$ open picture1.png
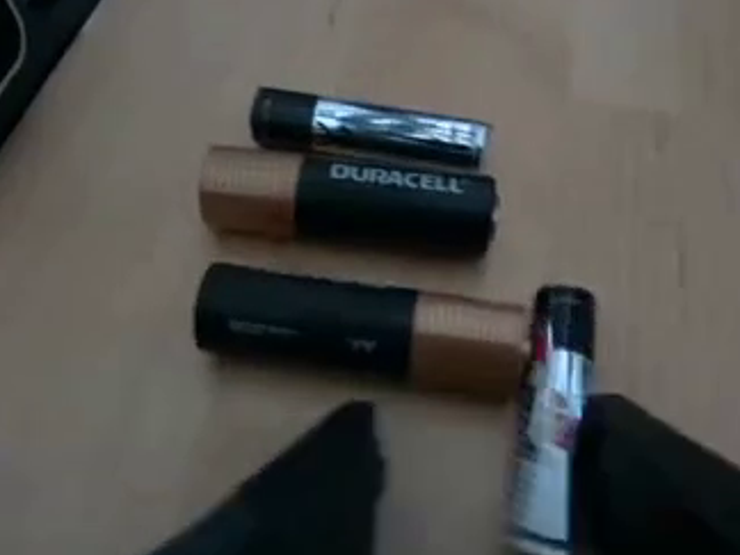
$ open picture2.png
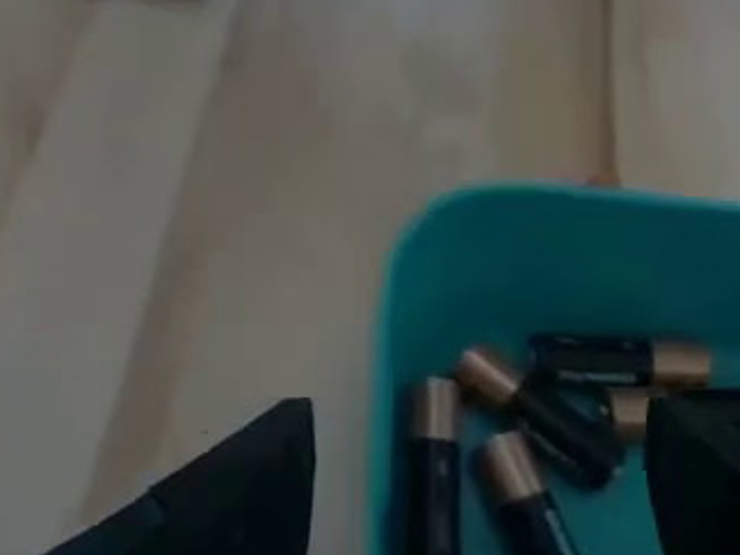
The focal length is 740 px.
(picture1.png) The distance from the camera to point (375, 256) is 11.2 centimetres.
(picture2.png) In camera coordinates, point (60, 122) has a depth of 23.9 centimetres.
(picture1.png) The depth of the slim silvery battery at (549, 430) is 8.9 centimetres.
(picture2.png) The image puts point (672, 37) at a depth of 28.0 centimetres.
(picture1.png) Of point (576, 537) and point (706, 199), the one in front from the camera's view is point (576, 537).
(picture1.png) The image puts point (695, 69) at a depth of 13.1 centimetres.
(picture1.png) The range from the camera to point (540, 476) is 8.7 centimetres.
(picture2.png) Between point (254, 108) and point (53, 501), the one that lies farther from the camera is point (254, 108).
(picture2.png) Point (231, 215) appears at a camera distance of 22.8 centimetres.
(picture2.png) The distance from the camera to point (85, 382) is 19.9 centimetres.
